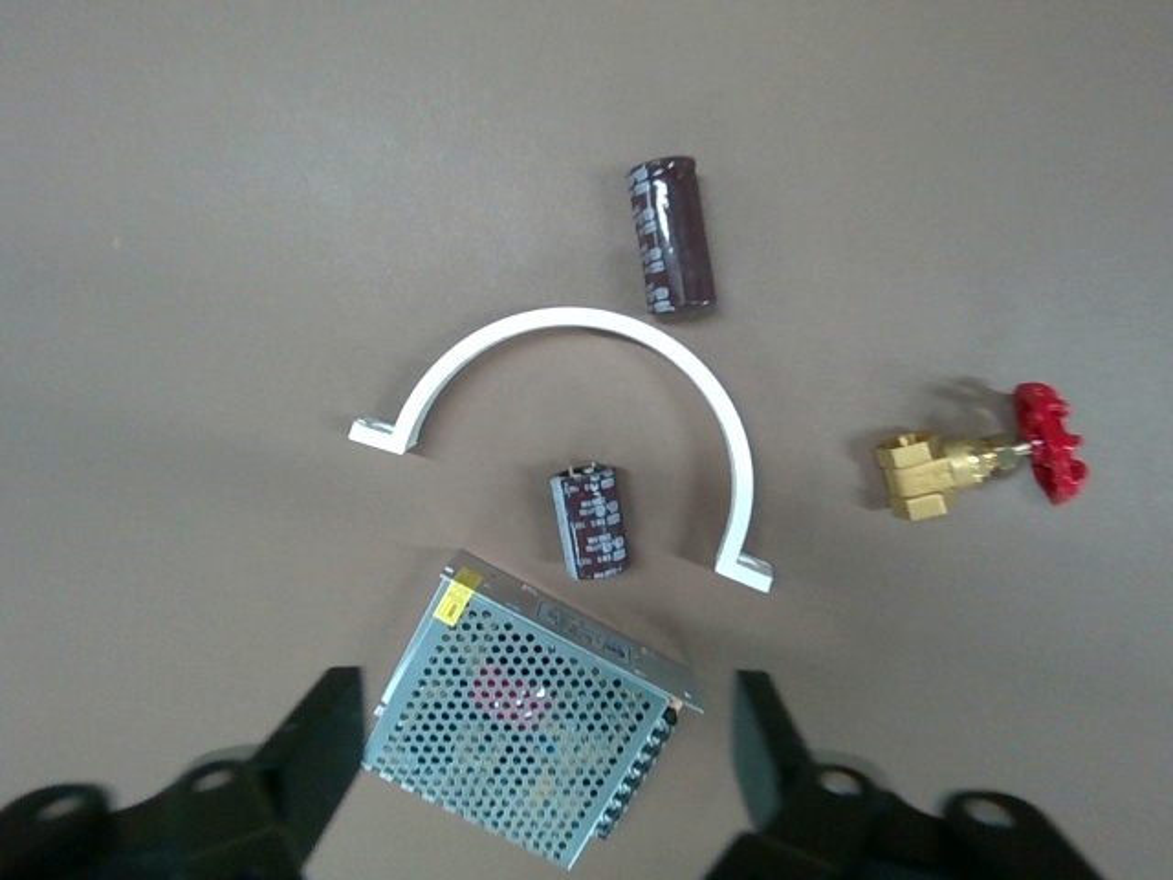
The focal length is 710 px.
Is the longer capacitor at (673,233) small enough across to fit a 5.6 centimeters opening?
yep
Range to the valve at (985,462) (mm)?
300
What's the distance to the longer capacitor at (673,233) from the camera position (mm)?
292
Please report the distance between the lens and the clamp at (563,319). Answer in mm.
304
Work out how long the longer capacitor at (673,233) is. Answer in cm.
6.4
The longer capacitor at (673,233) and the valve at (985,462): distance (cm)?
16.4
